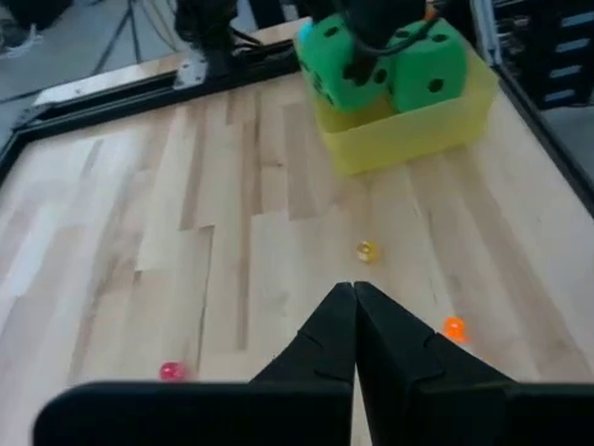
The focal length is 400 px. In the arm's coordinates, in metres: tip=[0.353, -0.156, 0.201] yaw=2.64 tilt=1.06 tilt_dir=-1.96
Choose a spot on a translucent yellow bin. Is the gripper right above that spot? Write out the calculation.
Translucent yellow bin: pixel (373, 138)
Where the gripper would land: below the picture
Offset right in the picture ≈ 0.013 m
Offset up in the picture ≈ 0.283 m
Picture right, in the arm's axes = (cos(yaw), sin(yaw)) = (cos(2.64), sin(2.64)) = (-0.877, 0.481)
Picture up, in the arm's axes = (-sin(yaw), cos(yaw)) = (-0.481, -0.877)
Move = offset right × picture right + offset up × picture up = 0.013 × (-0.877, 0.481) + 0.283 × (-0.481, -0.877) = (-0.148, -0.242) m
New position = tip + move = (0.353, -0.156) + (-0.148, -0.242) = (0.205, -0.398) m
Distance to move = √((-0.148)² + (-0.242)²) = 0.284 m
Lined up (within 0.02 m)? 0.284 ≥ 0.02, so no
